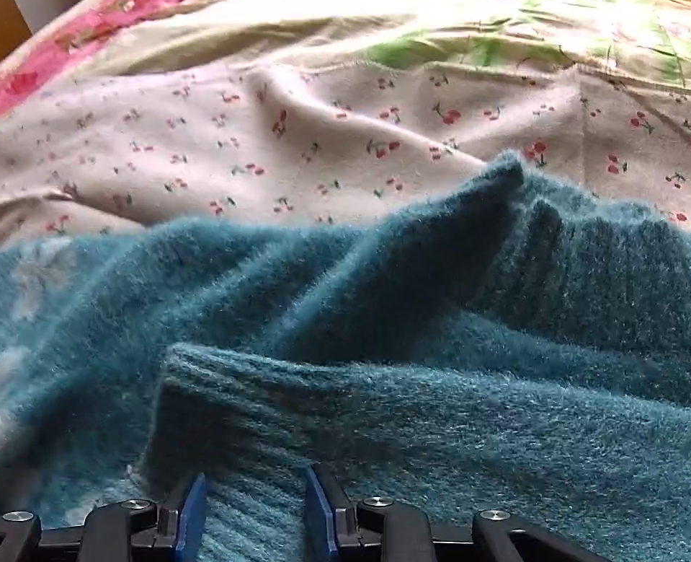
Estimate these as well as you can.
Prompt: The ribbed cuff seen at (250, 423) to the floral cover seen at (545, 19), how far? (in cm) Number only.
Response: 39.5

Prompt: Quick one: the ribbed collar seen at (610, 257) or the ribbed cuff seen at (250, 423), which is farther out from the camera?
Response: ribbed collar

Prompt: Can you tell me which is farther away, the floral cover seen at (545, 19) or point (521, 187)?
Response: floral cover seen at (545, 19)

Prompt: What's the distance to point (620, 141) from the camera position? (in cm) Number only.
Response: 26.2

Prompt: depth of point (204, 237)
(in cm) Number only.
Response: 20.9

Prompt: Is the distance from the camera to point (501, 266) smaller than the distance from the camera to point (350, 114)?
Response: Yes.

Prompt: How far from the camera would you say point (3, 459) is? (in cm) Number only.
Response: 15.0

